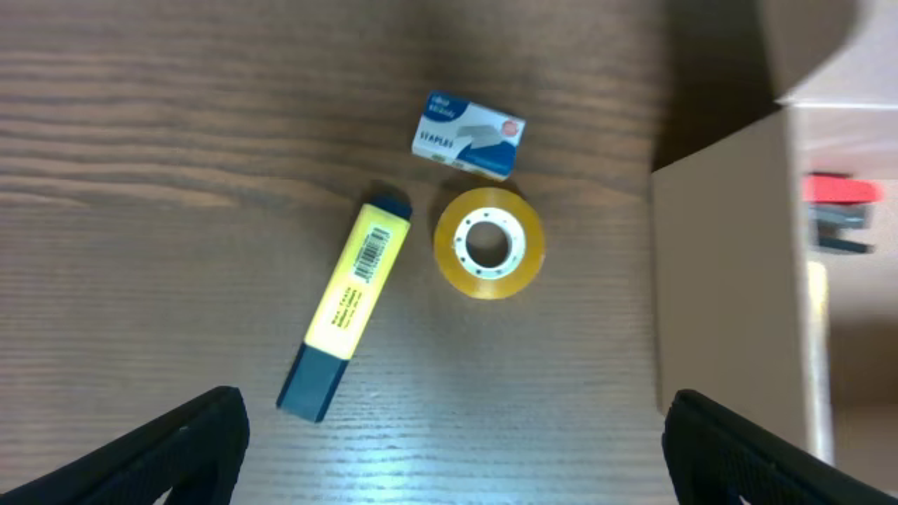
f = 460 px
A gripper closing on the yellow roll needs an opening of about 5.5 centimeters.
The photo places the barcode label at a depth of 22.6 centimeters.
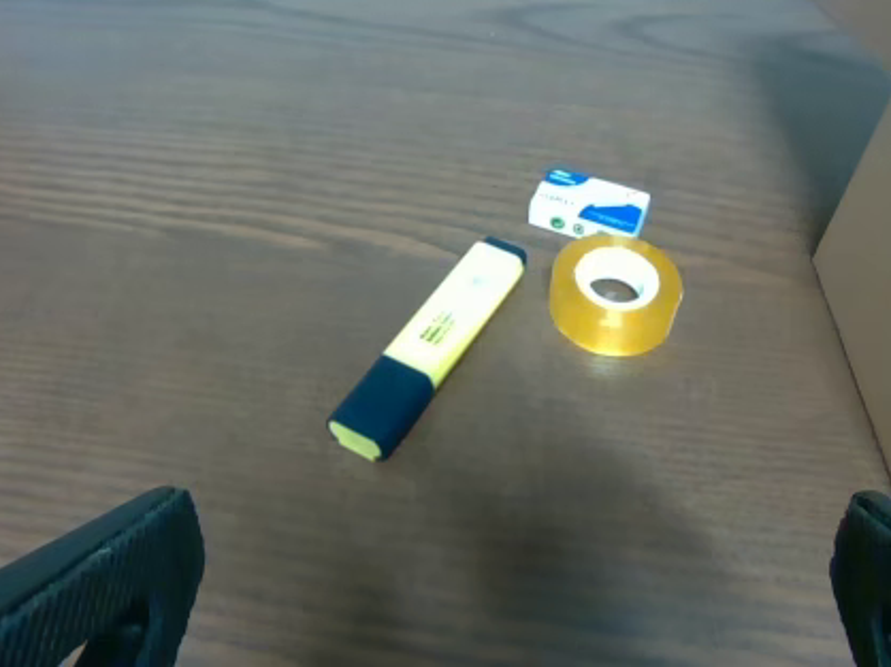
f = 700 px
The photo places the yellow roll at a depth of 28.1 centimeters.
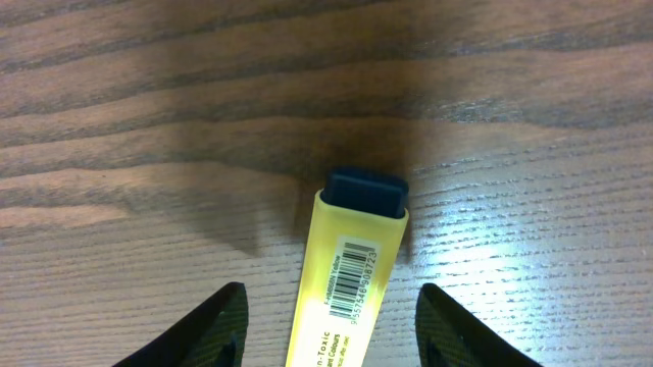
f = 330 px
The photo places the barcode label at a depth of 8.9 centimeters.
